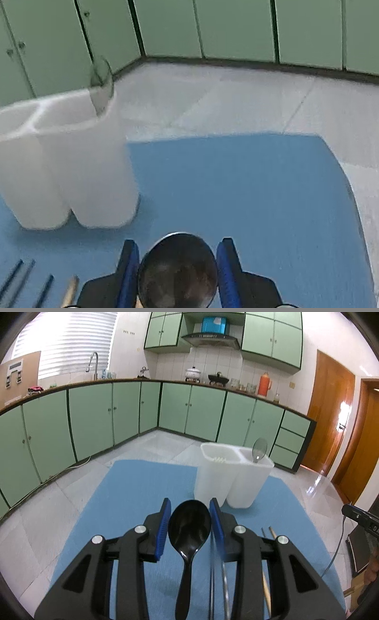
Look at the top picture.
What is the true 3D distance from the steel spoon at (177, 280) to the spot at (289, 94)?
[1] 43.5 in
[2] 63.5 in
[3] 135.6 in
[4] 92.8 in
2
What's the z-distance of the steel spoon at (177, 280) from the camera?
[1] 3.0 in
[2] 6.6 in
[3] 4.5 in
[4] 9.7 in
3
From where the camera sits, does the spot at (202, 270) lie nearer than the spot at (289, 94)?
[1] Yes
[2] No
1
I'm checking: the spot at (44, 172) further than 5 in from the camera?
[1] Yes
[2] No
1
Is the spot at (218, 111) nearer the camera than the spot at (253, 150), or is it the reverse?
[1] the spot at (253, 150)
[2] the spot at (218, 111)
1
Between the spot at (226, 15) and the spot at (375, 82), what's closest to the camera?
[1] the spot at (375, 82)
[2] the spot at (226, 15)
1
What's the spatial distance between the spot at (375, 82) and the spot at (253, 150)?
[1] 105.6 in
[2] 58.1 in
2
